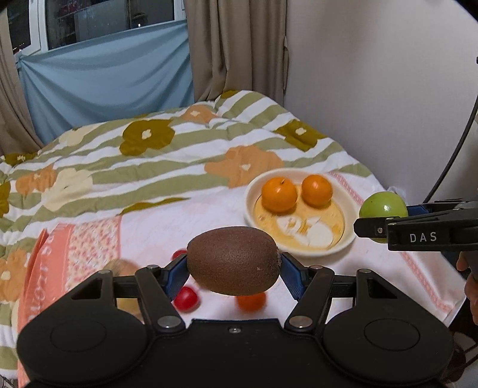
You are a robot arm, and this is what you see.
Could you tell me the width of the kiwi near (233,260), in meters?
Around 0.059 meters across.

